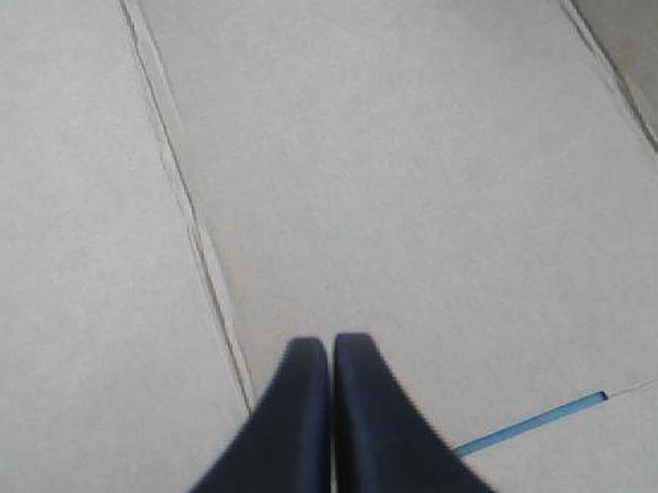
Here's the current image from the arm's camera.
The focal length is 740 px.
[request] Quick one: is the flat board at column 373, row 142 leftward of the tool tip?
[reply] No.
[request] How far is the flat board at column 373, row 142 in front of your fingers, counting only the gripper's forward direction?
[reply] Approximately 19.2 cm.
